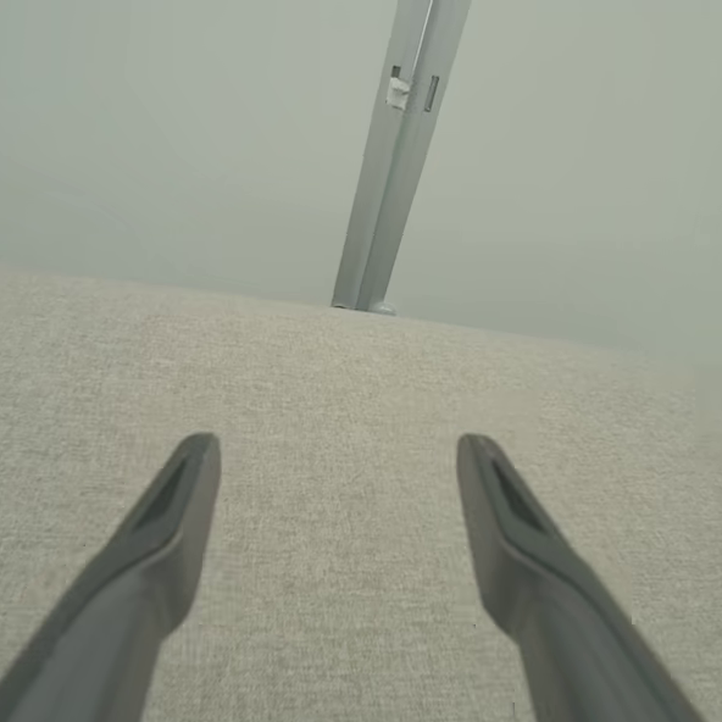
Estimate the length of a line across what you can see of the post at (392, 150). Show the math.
True size ≈ 6.9 cm
Edges: (366, 144), (426, 159)
Apparent size = sqrt((426 - 366)^2 + (159 - 144)^2) = 62 px
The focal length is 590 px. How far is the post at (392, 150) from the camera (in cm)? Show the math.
Depth = focal length * true size / apparent size = 590 * 6.9 / 62 = 65.7 cm
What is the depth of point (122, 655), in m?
0.068
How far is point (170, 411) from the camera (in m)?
0.266
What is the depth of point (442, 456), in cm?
27.6
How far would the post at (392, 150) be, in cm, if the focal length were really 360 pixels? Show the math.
Depth = focal length * true size / apparent size = 360 * 6.9 / 62 = 40.1 cm
